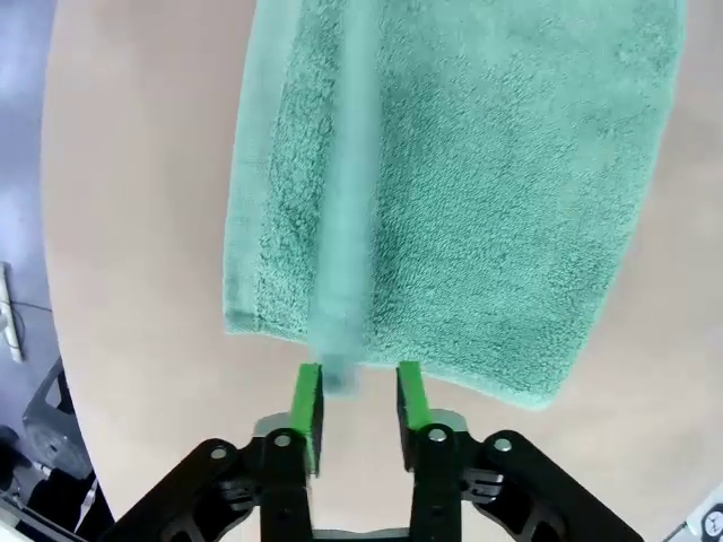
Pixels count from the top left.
Say how much deeper the spot at pixel <247, 285> sits than the spot at pixel <571, 117>. [centimetres] Leave out the unit.

4.0

So which is further, the spot at pixel <127, 70> or the spot at pixel <8, 264>?

spot at pixel <8, 264>

Find the depth of the spot at pixel <19, 322>. [centimetres] Leave out the unit.

134.2

Distance of the spot at pixel <532, 299> from the lens (centimetres)? Leave out the unit.

18.1

how far the spot at pixel <19, 322> from the spot at pixel <325, 302>
[centimetres] Leave out the unit.

188.0

